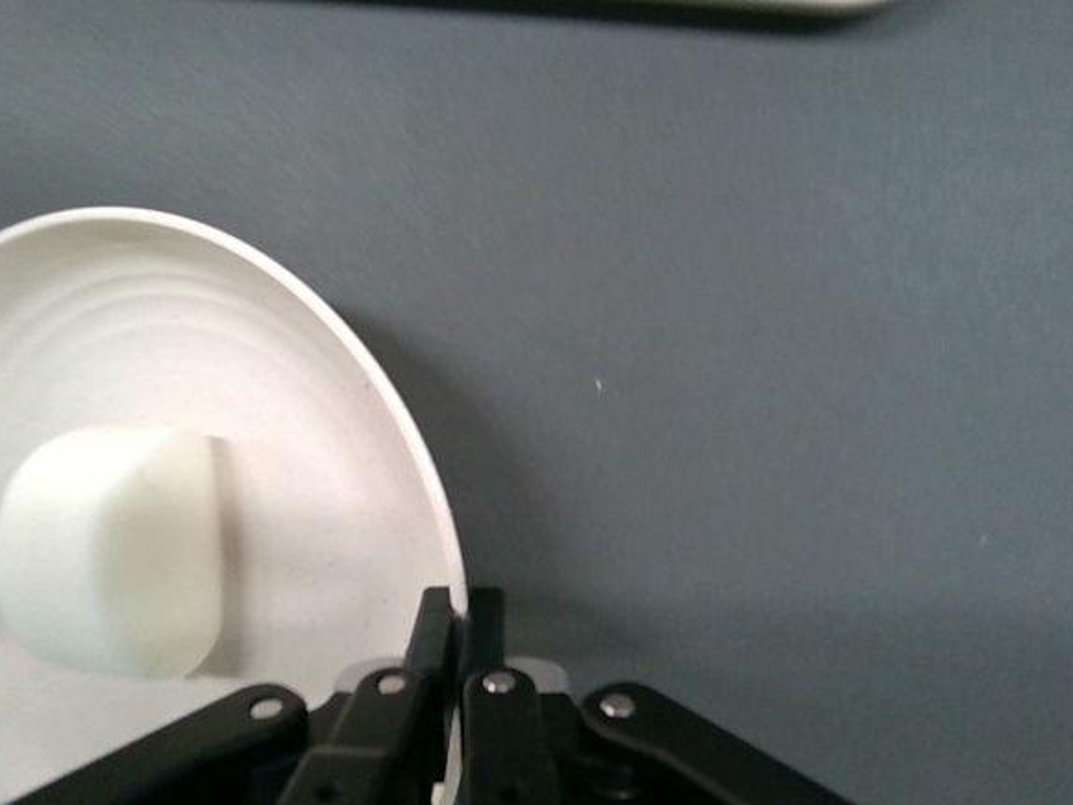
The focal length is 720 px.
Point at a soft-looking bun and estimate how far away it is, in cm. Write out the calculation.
Position in the image: (113, 552)
Edge pixels: (105, 426), (105, 672)
Size in the image = 672 - 426 = 246 px
Physical size ~ 5.3 cm
Distance = focal length * physical size / size in the image = 720 * 5.3 / 246 = 15.5 cm
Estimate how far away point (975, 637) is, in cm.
18.9
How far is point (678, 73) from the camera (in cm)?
19.9
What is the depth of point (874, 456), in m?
0.192
